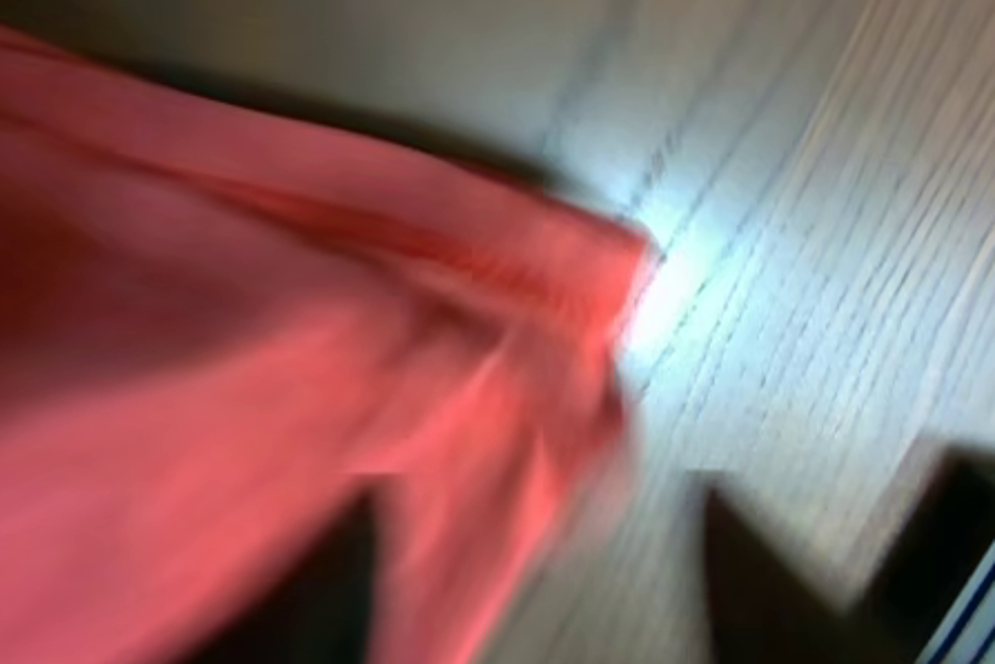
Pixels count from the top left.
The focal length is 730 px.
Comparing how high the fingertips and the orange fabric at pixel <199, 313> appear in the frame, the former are lower.
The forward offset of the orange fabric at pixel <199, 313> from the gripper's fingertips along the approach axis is 1.2 in.
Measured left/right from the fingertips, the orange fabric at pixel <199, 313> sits 2.1 in left.
